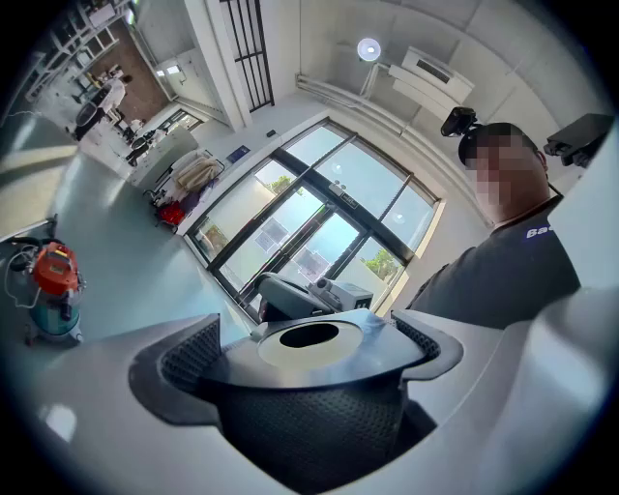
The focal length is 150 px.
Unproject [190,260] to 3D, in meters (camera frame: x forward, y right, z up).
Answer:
(1.973, -1.931, -0.241)

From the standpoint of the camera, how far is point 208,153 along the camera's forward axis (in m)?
2.228

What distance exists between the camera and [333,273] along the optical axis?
2285 mm

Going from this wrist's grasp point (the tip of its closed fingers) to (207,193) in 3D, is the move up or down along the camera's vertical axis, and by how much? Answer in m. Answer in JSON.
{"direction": "up", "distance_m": 0.911}

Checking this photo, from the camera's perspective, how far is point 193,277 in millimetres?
1732

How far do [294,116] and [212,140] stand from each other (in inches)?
77.74

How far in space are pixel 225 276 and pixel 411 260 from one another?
327.5cm

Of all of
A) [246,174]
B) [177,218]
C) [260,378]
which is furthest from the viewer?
[246,174]

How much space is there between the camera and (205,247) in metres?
2.384

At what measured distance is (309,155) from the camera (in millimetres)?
2803

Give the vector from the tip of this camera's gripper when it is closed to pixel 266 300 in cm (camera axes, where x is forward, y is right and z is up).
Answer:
(5.6, -6.0, -1.3)

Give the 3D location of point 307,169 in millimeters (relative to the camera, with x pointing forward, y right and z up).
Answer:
(2639, -44, 1479)

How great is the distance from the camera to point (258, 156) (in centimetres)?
255.8

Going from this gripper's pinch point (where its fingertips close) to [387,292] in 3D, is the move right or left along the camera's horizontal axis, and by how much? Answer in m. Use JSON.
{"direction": "right", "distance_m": 1.306}

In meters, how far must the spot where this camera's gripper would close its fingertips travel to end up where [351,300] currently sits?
0.102

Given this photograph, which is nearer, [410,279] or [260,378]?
[260,378]

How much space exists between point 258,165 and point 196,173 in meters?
1.247

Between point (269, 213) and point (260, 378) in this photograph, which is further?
point (269, 213)

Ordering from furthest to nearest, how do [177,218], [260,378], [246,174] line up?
[246,174] → [177,218] → [260,378]

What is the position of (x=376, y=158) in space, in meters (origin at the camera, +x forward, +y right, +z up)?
(2.878, 1.544, 2.016)

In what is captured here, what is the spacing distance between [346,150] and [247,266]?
3163mm

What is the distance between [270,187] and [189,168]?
1477 mm

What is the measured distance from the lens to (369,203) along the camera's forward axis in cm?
257.7

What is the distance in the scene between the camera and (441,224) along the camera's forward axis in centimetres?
214.7

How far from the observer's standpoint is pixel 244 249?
237.2cm

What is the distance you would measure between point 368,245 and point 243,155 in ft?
9.570

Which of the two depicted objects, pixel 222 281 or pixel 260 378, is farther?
pixel 222 281
